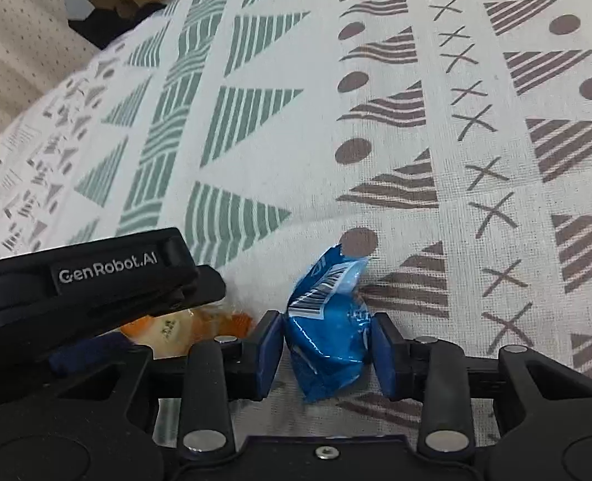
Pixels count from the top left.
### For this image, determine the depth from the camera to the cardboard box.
This image doesn't seem to have a cardboard box in it.

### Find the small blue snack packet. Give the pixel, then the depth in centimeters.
330,334, 12.7 centimeters

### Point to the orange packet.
183,326

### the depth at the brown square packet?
I can't spot any brown square packet.

